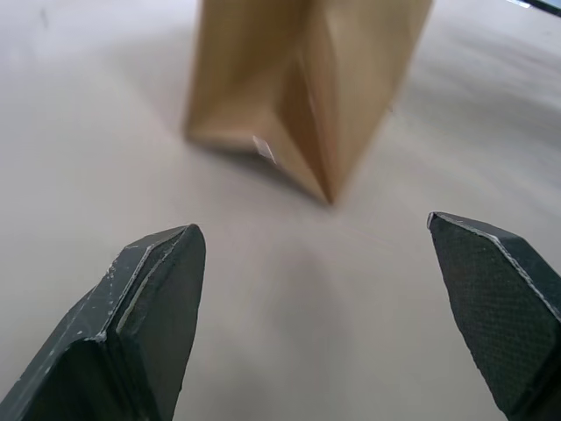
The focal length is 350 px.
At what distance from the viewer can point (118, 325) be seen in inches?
2.26

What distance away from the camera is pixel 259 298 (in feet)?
0.396

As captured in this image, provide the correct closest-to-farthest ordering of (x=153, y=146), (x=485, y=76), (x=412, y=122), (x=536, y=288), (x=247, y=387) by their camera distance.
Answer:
(x=536, y=288), (x=247, y=387), (x=153, y=146), (x=412, y=122), (x=485, y=76)

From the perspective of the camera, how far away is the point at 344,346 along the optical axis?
0.114 metres

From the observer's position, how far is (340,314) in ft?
0.407

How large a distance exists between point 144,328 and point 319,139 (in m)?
0.122

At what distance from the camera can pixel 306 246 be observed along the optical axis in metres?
0.145

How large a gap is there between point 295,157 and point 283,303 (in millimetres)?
75

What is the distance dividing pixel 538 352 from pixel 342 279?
0.079 meters

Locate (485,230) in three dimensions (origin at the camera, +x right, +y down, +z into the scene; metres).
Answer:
(0.046, 0.004, 0.078)

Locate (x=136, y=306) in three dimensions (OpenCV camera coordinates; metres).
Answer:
(-0.026, 0.017, 0.061)

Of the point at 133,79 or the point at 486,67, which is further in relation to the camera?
the point at 486,67

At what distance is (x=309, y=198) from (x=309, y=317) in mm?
60

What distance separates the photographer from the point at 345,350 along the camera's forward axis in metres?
0.113

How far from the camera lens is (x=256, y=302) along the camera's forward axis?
119 millimetres

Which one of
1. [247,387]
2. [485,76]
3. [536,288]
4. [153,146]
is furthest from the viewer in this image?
[485,76]

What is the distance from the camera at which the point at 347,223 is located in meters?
0.157

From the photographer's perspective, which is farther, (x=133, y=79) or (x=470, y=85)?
(x=470, y=85)

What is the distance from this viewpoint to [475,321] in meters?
0.078

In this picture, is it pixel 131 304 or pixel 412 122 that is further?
pixel 412 122

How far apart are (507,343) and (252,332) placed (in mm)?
68

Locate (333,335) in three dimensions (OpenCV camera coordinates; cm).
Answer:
(1.8, 4.2, 11.8)
